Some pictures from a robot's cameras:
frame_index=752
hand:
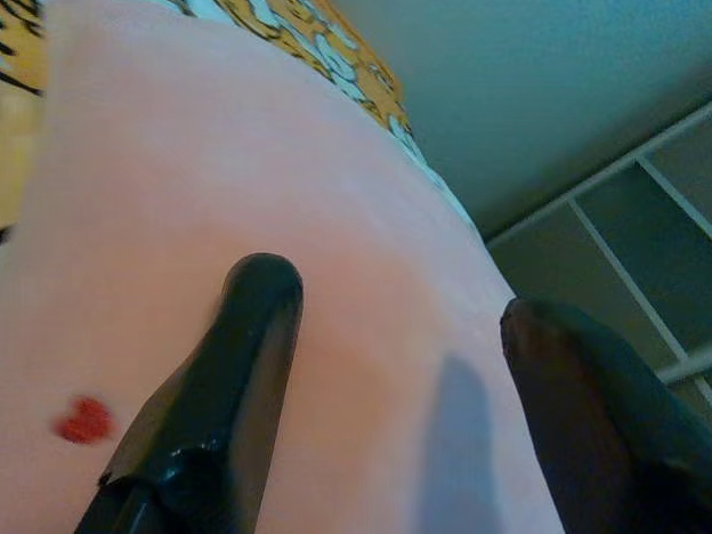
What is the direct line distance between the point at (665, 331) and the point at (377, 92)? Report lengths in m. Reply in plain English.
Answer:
About 0.848 m, straight-line.
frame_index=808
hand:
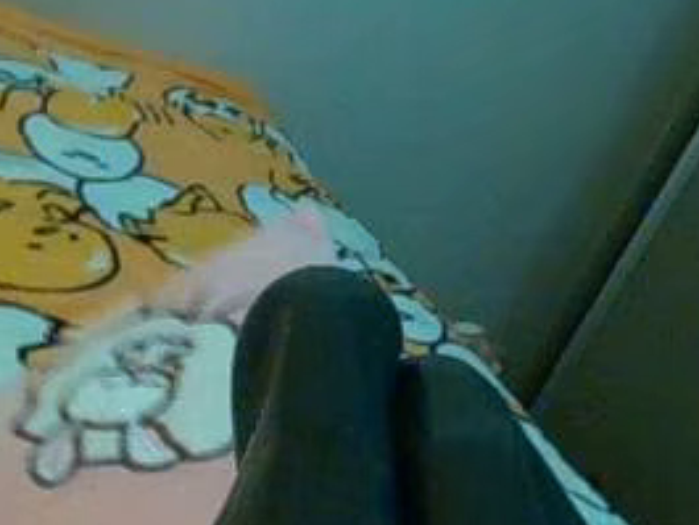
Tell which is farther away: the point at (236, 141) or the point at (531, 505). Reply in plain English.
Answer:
The point at (236, 141) is the more distant one.
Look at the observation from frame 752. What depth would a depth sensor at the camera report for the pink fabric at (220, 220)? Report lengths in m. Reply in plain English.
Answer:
Approximately 0.128 m.
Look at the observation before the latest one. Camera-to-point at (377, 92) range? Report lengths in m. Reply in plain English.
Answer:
Roughly 0.873 m from the viewpoint.
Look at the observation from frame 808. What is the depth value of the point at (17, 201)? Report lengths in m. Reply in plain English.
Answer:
0.783 m from the camera.
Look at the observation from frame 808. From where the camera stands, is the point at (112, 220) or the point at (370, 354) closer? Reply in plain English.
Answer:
The point at (370, 354).
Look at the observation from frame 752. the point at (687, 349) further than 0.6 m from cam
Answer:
Yes.
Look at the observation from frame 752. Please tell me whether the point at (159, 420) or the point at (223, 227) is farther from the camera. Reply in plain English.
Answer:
The point at (223, 227) is more distant.
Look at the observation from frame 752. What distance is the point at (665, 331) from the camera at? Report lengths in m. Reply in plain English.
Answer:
Around 1.057 m.
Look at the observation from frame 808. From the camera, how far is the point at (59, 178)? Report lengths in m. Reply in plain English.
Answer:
0.848 m.
